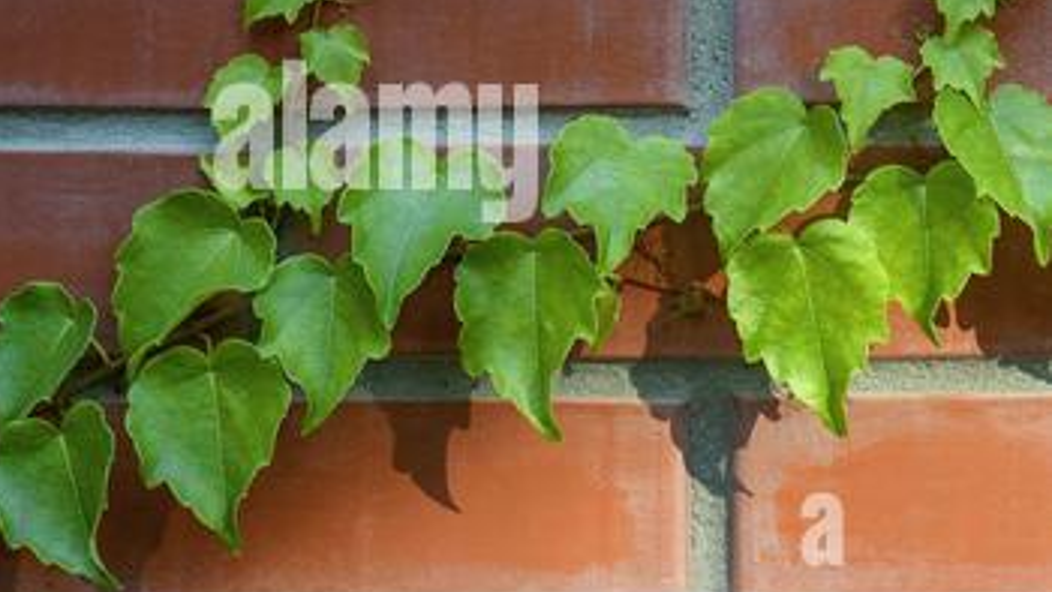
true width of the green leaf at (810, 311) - 0.043 metres
